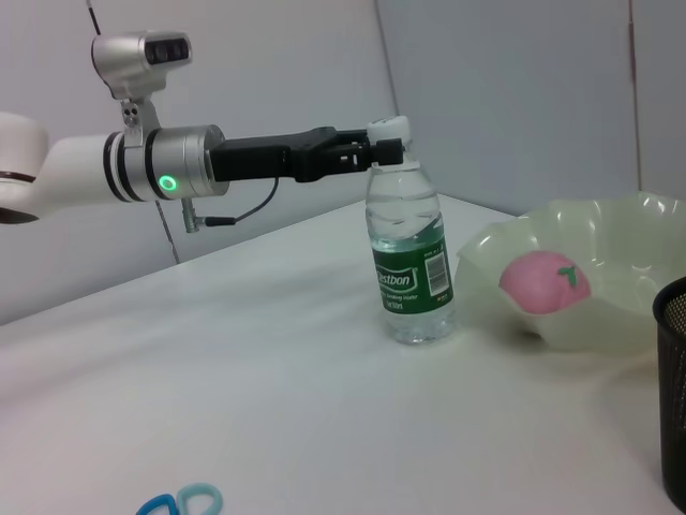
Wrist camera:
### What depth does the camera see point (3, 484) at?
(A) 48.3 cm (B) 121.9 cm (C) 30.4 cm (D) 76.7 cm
A

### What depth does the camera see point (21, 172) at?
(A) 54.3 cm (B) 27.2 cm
A

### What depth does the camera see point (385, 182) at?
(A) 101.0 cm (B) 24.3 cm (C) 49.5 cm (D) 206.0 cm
C

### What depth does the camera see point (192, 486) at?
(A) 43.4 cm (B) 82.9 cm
A

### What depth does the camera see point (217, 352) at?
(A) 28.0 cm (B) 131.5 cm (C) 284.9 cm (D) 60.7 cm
D

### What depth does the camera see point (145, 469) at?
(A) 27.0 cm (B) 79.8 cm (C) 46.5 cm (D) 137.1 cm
C

